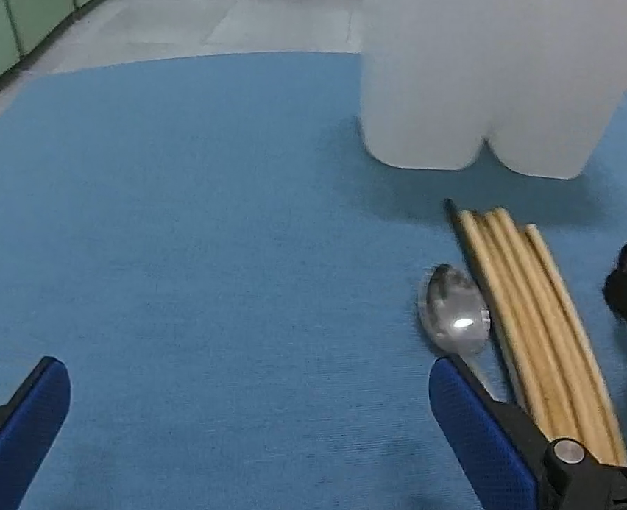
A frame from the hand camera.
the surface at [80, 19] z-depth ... 158.0cm
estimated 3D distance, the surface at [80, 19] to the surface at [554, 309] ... 207.1cm
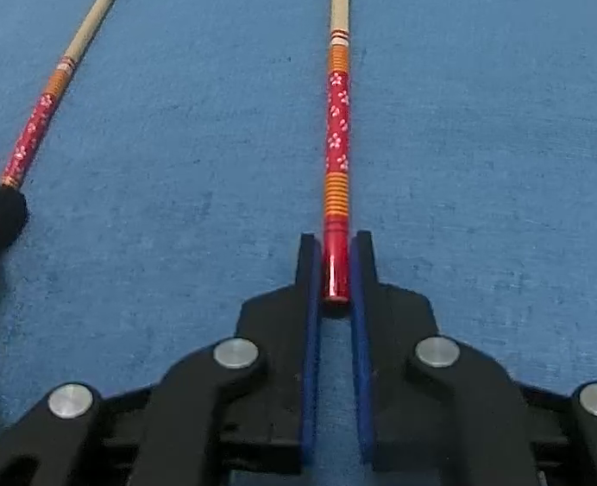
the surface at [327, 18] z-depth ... 17.1cm
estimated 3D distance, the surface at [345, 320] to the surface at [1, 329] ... 9.8cm
